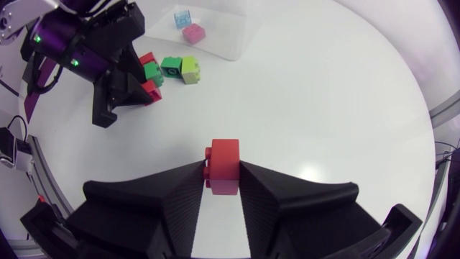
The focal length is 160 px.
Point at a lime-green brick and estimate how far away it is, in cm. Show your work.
Location: (190, 65)
Edges: (181, 70), (200, 70)
Size in the image = 200 − 181 = 19 px
Physical size ≈ 2.7 cm
Distance from the camera = focal length × physical size / size in the image = 160 × 2.7 / 19 = 22.7 cm
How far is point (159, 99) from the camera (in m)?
0.242
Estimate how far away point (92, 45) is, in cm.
10.9
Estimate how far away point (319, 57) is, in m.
0.263
